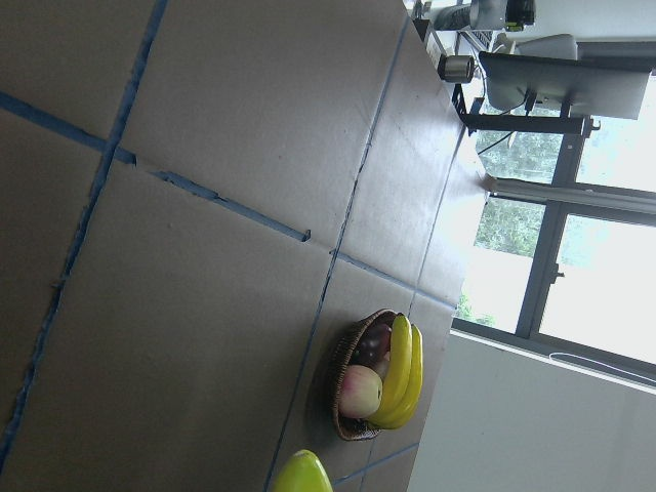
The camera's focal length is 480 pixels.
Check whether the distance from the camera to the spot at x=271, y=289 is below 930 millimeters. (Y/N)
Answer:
Y
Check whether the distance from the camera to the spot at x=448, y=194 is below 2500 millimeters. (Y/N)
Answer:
Y
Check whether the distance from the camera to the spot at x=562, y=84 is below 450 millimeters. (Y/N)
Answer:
N
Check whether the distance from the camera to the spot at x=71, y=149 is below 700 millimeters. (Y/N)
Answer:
Y
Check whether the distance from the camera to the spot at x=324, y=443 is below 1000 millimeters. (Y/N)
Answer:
Y
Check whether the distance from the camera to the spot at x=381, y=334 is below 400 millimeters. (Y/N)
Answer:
N
